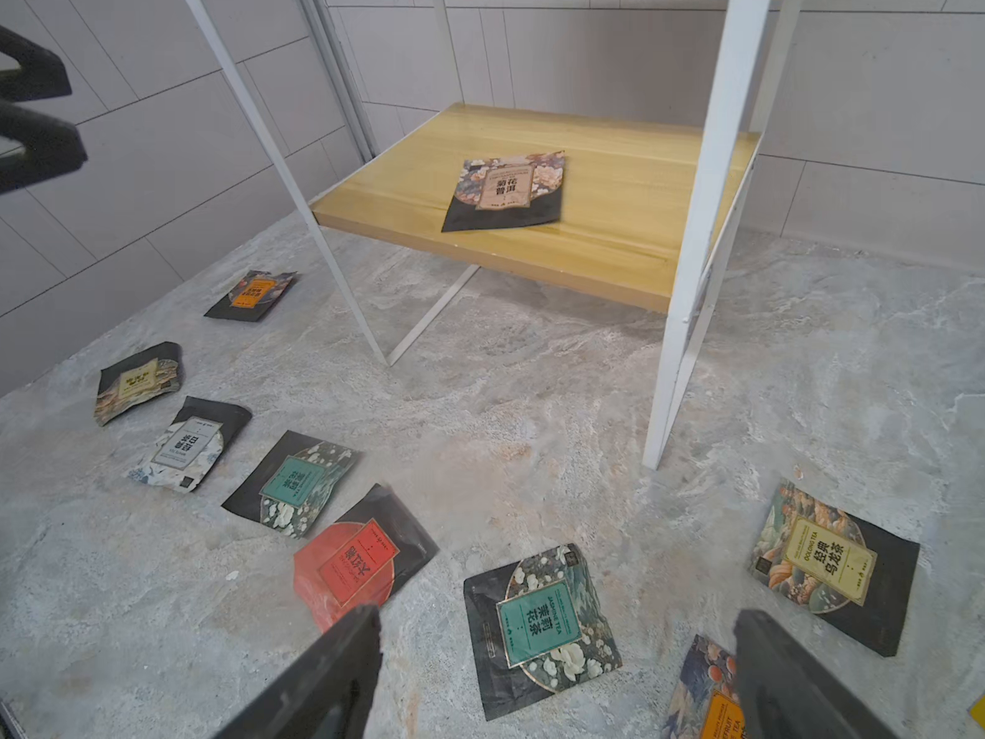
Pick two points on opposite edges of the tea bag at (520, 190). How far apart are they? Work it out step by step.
Real size ≈ 8.1 cm
Edge pixels: (452, 197), (562, 187)
Size in the image = √((562 − 452)² + (197 − 187)²) = 110 px
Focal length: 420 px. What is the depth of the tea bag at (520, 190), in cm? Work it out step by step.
Distance from the camera = focal length × real size ÷ size in the image = 420 × 8.1 ÷ 110 = 30.9 cm
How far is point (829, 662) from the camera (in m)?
0.26
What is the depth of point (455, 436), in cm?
38.5
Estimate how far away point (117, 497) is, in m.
0.38
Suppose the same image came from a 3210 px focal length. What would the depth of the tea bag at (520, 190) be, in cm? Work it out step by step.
Distance from the camera = focal length × real size ÷ size in the image = 3210 × 8.1 ÷ 110 = 236.4 cm
